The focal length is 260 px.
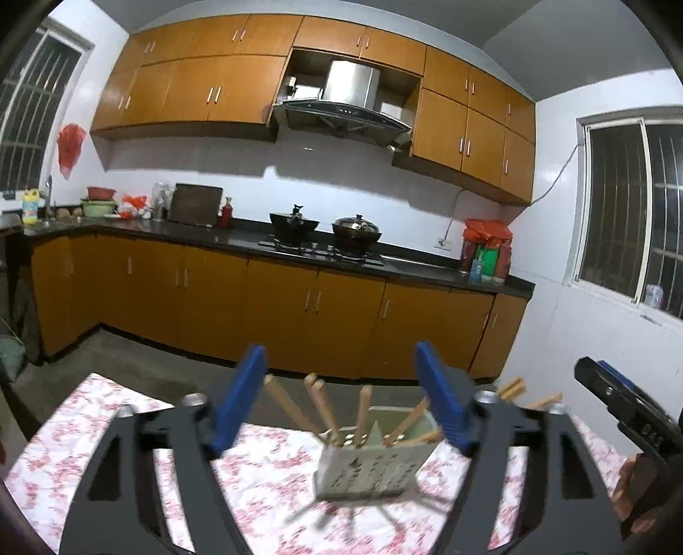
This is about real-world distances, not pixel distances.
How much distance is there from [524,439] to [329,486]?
11.65 inches

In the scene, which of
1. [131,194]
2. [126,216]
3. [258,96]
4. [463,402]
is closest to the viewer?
[463,402]

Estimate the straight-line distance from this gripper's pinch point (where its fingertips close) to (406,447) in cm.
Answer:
20.8

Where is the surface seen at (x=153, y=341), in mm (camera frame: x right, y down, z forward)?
(-1256, 433, 1403)

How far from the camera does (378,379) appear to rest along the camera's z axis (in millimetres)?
1633

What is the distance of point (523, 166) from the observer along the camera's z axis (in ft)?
5.25

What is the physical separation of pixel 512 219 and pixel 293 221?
1835 millimetres

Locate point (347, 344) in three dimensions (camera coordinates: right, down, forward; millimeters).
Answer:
(41, 397, 1517)

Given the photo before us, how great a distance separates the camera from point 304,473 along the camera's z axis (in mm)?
311

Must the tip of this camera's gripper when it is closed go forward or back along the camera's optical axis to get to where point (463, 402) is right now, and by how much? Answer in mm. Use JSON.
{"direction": "back", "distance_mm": 46}

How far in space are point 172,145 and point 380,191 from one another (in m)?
1.74

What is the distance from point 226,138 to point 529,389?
291.4 cm

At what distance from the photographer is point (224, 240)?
1362 millimetres

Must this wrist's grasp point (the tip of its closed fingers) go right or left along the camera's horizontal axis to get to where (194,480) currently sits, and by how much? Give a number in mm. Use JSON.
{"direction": "left", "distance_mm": 40}

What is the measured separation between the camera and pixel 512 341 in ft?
5.54

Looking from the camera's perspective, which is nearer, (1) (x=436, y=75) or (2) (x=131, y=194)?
(1) (x=436, y=75)

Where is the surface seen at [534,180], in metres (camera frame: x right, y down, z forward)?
(1.598, -0.798, 1.628)

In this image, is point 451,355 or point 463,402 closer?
point 463,402

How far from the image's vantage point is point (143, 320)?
4.361ft

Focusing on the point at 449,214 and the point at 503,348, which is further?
the point at 449,214

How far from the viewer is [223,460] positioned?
0.964 feet

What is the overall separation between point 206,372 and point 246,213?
3.754 feet

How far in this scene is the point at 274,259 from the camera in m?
1.35

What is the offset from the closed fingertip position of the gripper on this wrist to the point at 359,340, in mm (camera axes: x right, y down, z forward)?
(109, 339, 1388)

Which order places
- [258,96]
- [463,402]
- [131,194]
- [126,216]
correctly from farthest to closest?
[131,194] > [126,216] > [258,96] > [463,402]

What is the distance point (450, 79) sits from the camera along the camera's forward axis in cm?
139.0

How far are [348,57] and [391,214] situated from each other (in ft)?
4.01
